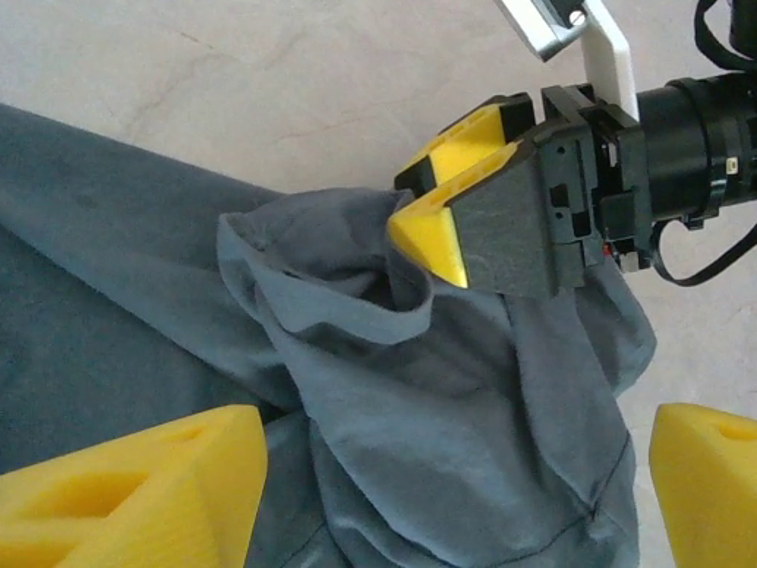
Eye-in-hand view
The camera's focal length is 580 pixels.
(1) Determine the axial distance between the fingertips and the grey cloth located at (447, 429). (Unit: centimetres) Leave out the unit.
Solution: 10.4
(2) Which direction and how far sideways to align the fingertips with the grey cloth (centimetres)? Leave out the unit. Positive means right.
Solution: -0.3
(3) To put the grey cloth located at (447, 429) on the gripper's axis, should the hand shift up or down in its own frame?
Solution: down
